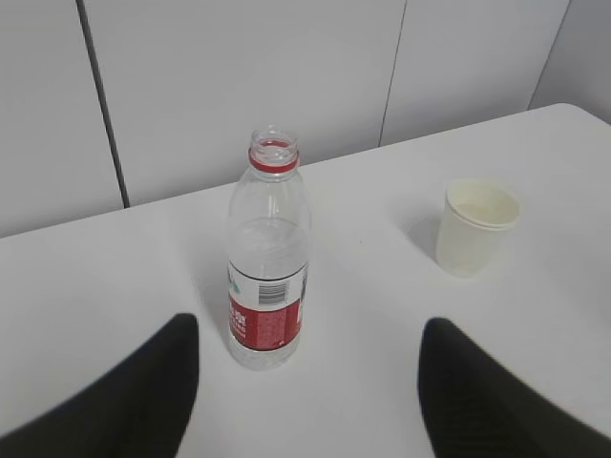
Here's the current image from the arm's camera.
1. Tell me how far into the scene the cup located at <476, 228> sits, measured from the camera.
18.0 inches
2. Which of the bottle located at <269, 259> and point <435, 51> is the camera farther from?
point <435, 51>
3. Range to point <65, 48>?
17.8 inches
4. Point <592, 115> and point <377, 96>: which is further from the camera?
point <592, 115>
